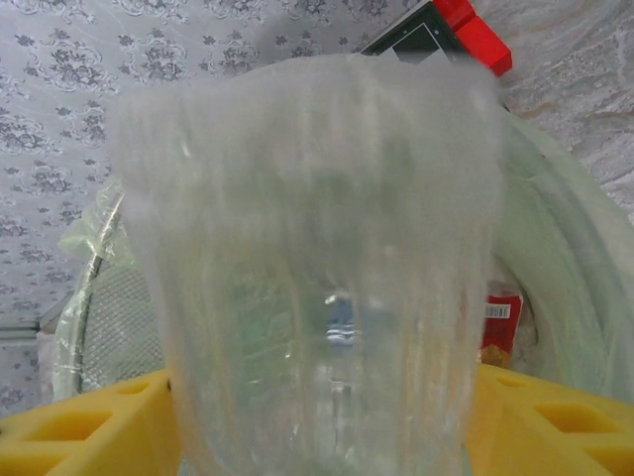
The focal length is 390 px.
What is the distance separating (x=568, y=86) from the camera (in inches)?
14.74

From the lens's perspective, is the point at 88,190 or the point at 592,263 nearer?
the point at 592,263

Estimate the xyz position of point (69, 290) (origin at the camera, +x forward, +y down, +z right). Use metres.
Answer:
(0.754, 0.101, -0.489)

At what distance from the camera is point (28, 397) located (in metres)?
0.75

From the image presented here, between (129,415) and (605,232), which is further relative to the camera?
(605,232)

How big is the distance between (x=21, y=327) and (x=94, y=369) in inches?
29.73

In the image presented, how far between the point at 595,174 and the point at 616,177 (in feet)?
0.05

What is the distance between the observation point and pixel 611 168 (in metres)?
0.34

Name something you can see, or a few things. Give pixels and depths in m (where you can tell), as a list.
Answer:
- clear bottle (317, 258)
- red pack (502, 317): 0.322 m

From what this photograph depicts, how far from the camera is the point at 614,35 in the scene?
0.36 m

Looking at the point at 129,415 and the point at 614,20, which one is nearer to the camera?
the point at 129,415

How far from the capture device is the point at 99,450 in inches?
2.32

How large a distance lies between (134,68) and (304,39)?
20.4 centimetres

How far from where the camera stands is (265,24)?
17.45 inches

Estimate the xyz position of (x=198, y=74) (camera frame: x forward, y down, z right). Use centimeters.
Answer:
(46.6, -19.8, -14.5)

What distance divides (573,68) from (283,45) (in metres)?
0.32

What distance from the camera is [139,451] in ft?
0.23

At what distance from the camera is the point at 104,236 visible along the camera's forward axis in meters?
0.23
